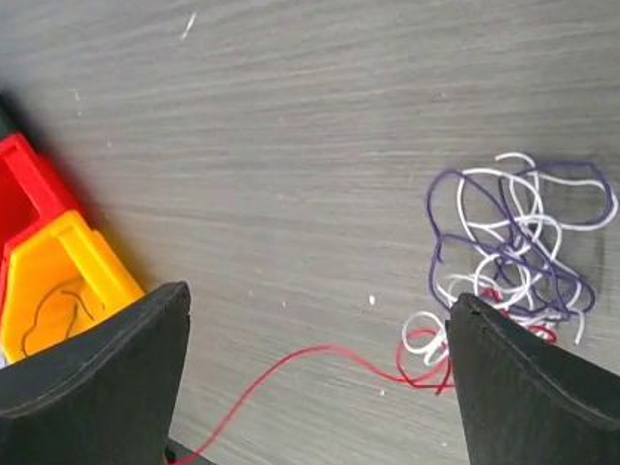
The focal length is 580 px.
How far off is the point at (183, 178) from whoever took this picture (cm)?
46.7 centimetres
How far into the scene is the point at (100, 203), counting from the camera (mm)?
566 millimetres
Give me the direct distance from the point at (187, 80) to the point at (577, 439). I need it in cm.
41.3 centimetres
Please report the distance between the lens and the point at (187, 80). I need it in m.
0.439 metres
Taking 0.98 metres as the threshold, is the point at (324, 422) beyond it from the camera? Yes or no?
no
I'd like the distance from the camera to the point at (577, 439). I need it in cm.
7.2 centimetres
